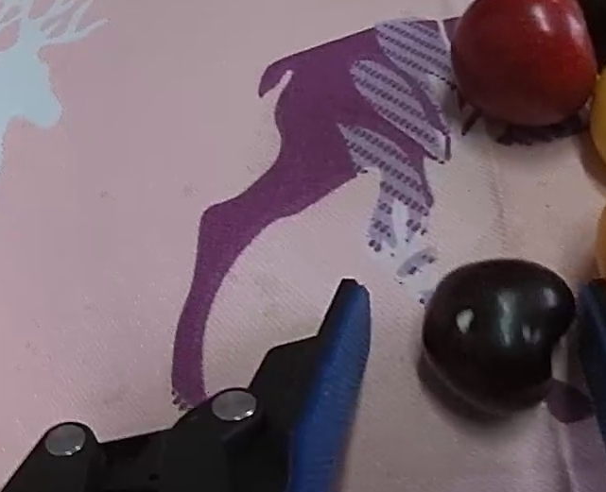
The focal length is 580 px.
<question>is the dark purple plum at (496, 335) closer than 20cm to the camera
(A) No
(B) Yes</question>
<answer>B</answer>
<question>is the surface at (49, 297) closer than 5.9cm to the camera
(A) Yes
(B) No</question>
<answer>B</answer>
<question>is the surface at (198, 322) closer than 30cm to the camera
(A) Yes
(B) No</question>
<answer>A</answer>
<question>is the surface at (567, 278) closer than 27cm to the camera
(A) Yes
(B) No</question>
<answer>A</answer>
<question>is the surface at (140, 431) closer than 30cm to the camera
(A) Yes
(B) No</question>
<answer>A</answer>
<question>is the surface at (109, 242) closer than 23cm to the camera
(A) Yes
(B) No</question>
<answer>A</answer>
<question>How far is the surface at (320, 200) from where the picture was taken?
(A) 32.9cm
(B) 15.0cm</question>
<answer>B</answer>
